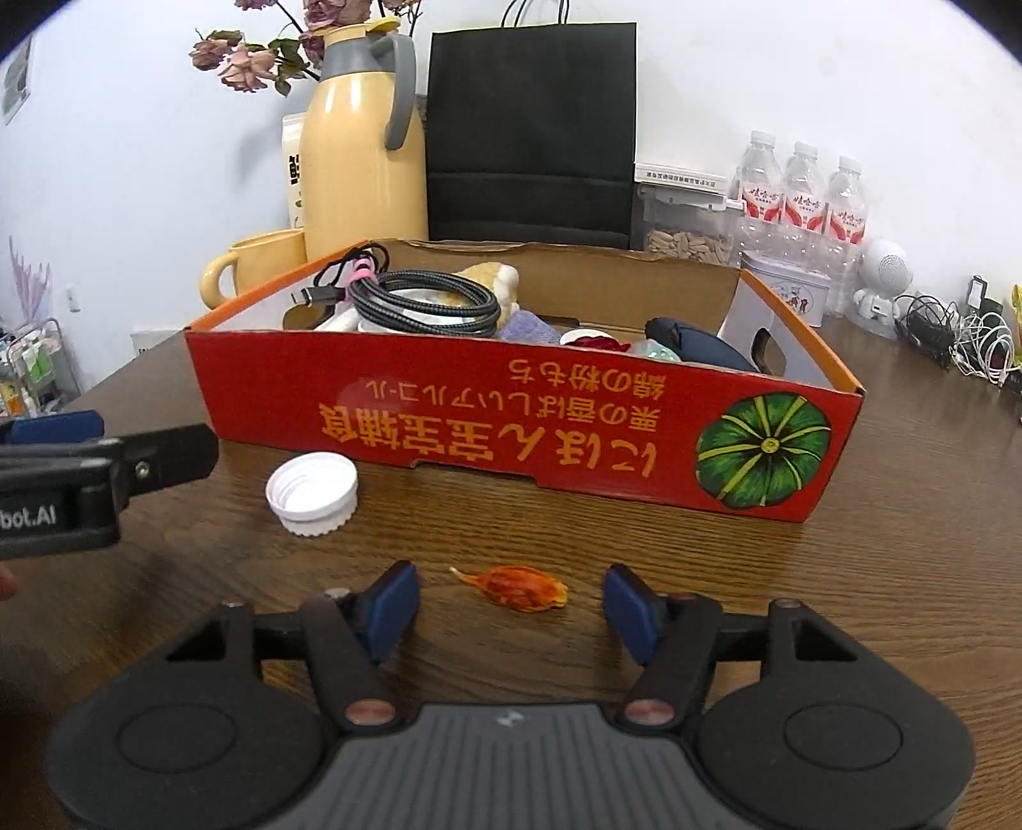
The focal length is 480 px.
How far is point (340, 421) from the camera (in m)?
0.21
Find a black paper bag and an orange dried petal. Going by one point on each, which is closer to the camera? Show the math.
Black paper bag: pixel (534, 128), depth: about 44.6 cm
Orange dried petal: pixel (518, 588), depth: about 15.6 cm
Compare the depths: 15.6 < 44.6
Answer: orange dried petal
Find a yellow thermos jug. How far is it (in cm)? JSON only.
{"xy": [361, 147], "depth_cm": 37.0}
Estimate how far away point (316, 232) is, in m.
0.43
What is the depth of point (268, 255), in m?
0.43
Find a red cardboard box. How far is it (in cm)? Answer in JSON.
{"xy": [448, 415], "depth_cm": 19.6}
